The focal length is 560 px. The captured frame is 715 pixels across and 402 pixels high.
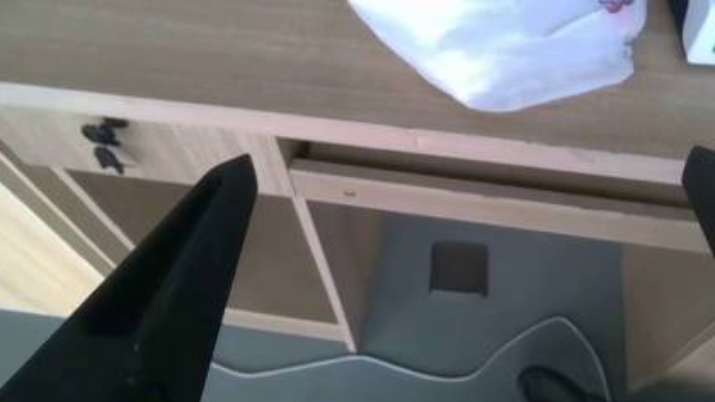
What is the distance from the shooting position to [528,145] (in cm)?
40.1

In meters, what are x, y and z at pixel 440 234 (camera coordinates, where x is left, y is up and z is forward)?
(-0.176, -0.072, 1.153)

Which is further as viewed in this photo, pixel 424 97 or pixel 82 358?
pixel 424 97

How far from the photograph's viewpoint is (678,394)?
0.936 m

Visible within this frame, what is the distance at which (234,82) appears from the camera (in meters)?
0.453

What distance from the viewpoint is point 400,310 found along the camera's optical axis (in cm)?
107.7

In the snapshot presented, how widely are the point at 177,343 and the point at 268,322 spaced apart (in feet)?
3.156

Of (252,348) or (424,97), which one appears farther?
(252,348)

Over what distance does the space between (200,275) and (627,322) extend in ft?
3.485

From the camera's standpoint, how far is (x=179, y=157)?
1.779ft

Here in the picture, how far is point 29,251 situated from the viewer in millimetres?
803

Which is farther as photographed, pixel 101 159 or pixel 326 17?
pixel 101 159

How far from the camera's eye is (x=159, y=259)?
100 mm

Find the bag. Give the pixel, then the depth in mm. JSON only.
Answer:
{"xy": [501, 22], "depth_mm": 367}

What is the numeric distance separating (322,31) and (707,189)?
0.405 metres

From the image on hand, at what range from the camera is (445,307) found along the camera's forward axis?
1071 mm

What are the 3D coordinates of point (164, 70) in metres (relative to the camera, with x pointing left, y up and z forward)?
(0.151, 0.103, 0.467)

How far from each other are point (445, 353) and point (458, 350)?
2.6 centimetres
